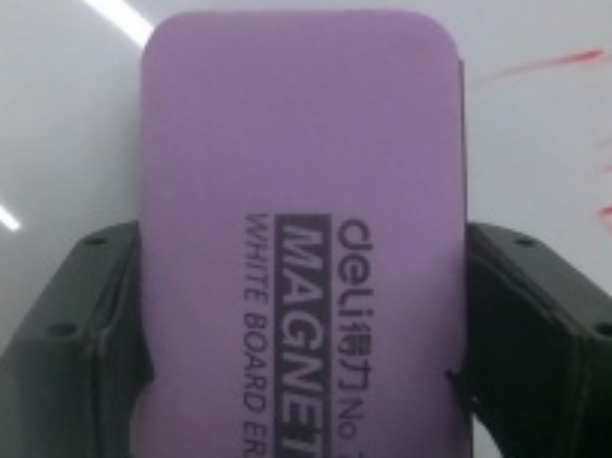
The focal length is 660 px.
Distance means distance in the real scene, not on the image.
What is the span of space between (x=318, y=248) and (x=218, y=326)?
0.02 metres

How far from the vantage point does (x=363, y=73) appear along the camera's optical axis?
89 mm

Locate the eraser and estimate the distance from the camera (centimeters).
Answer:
(306,308), 8.7 centimeters

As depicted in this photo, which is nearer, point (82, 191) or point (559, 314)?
point (559, 314)

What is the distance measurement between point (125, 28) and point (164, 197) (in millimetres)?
51

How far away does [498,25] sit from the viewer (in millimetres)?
130

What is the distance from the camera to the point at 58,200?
4.80 inches

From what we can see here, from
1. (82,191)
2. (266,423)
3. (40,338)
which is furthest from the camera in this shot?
(82,191)

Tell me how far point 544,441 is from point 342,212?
3.6 cm

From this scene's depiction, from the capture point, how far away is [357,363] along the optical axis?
88mm

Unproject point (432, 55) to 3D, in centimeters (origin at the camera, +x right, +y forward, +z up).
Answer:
(1.7, 9.0, 2.3)

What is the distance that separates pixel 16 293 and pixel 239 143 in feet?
0.20

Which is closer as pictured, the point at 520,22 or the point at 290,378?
the point at 290,378

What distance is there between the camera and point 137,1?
0.400 feet

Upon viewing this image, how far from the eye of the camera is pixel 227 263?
3.42 inches

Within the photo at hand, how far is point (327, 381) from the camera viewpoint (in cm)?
8.7

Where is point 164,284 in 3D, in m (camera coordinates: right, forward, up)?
(-0.019, 0.087, -0.008)

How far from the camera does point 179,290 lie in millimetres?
87
